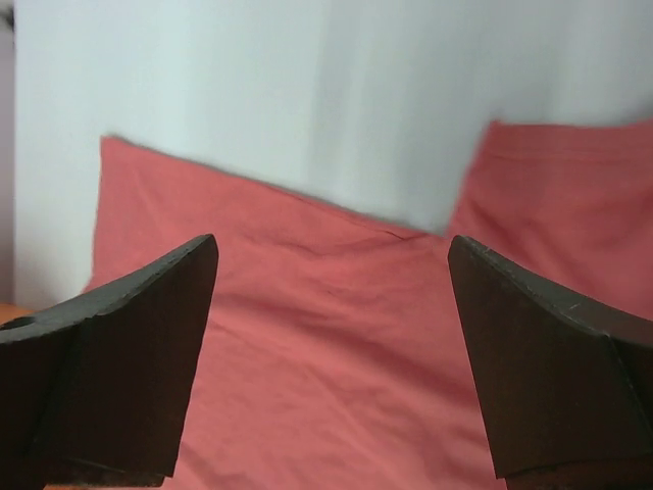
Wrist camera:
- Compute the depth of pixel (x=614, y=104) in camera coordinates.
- Pixel (x=614, y=104) sits about 0.224 meters away.
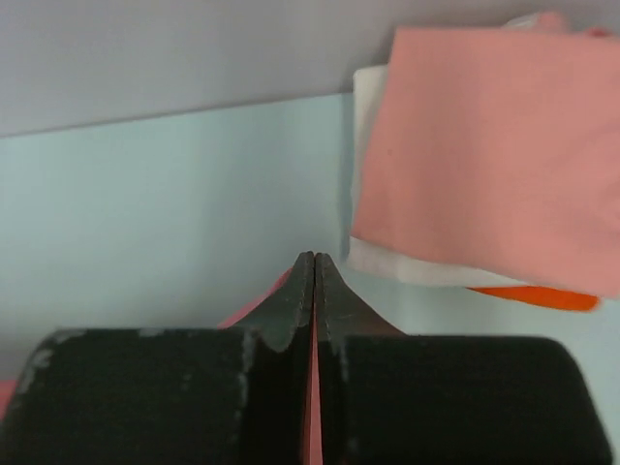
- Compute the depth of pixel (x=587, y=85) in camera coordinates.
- Pixel (x=587, y=85) sits about 0.327 meters away.
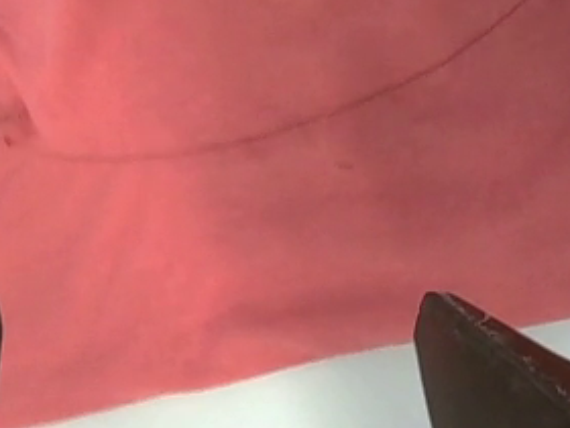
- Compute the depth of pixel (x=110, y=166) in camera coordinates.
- Pixel (x=110, y=166) sits about 0.322 meters away.
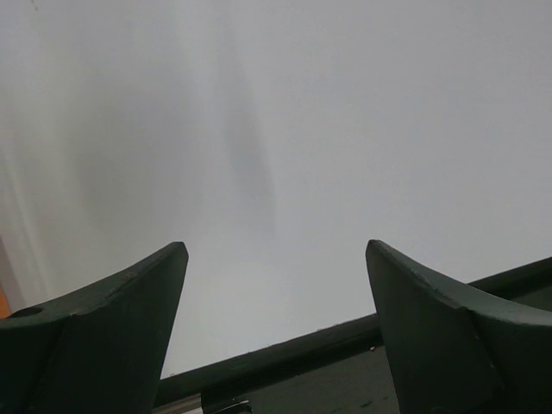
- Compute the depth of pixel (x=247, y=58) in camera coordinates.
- Pixel (x=247, y=58) sits about 0.273 meters away.
